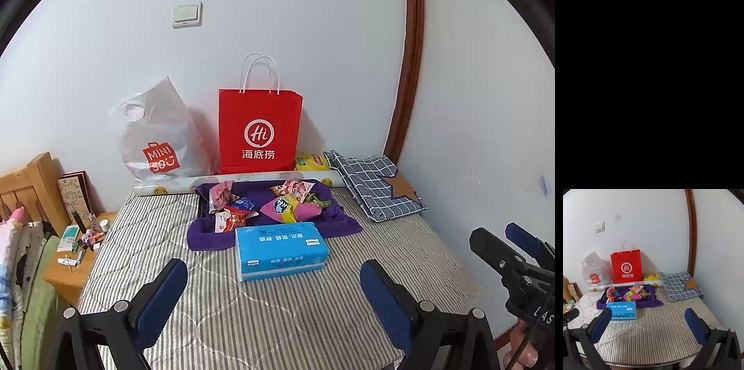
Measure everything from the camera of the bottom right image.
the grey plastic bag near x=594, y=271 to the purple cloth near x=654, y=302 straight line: 50.4 centimetres
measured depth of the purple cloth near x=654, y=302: 45.8 centimetres
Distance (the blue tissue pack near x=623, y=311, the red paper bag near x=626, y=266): 36.7 centimetres
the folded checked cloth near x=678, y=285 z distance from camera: 61.7 centimetres
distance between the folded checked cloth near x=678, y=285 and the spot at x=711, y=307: 31.3 centimetres
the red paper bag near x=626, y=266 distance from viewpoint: 62.1 centimetres
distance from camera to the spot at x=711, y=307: 50.2 centimetres
